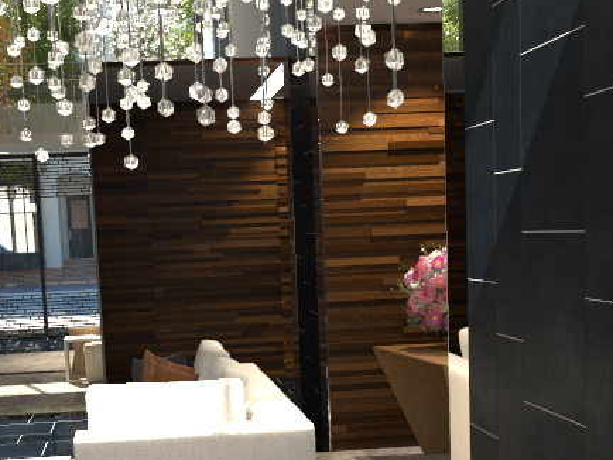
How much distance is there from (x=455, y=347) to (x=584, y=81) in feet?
5.41

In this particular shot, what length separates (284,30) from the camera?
347cm

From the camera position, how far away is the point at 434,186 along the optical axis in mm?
8242

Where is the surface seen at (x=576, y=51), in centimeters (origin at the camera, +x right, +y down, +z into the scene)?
(75, -48, 355)

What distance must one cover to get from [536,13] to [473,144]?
78 cm

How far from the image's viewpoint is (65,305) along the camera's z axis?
30.4 ft

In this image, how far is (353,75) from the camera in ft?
26.9

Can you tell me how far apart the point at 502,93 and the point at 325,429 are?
14.8ft

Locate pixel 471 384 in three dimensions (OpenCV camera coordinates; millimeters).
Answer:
(632, 595, 4670)

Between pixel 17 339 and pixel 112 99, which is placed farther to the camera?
pixel 112 99

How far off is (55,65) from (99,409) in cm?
217

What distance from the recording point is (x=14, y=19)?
8.32 metres

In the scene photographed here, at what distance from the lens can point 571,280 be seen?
360 centimetres

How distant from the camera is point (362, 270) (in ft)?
26.9

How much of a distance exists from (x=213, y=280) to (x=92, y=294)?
3141 millimetres

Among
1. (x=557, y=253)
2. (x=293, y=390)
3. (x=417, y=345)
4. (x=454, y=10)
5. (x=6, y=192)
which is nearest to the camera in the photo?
(x=557, y=253)

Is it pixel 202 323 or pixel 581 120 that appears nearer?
pixel 581 120

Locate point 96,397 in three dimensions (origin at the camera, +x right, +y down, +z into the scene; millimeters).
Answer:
(-919, 731, 5266)

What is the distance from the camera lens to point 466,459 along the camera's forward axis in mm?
4749

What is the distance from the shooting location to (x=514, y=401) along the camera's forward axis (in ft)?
13.6

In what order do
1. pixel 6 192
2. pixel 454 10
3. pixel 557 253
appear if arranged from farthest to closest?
pixel 6 192 > pixel 454 10 > pixel 557 253

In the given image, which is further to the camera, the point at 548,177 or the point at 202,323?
the point at 202,323

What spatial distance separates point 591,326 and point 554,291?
0.31m
